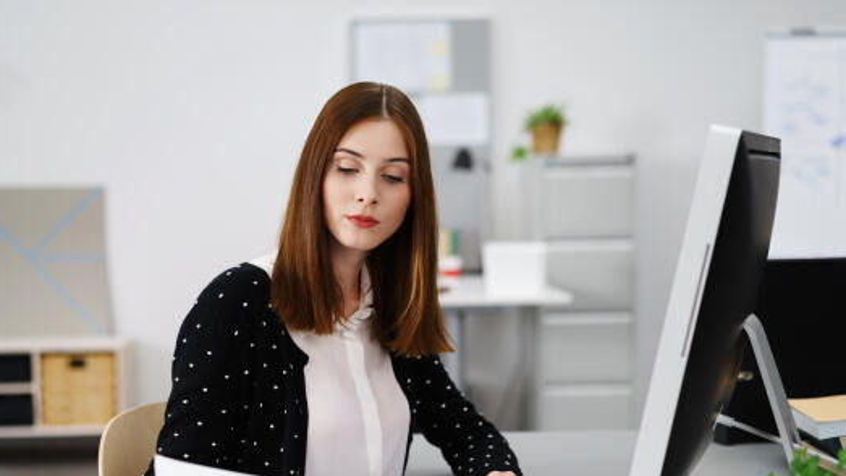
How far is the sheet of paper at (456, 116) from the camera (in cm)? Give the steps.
Opposite edges: (414, 102), (489, 102)
Physical span ≈ 39.1 cm
Apparent span = 489 − 414 = 75 px
Focal length ≈ 940 px
Distance from the camera = focal length × physical span ÷ apparent span = 940 × 39.1 ÷ 75 = 490.1 cm
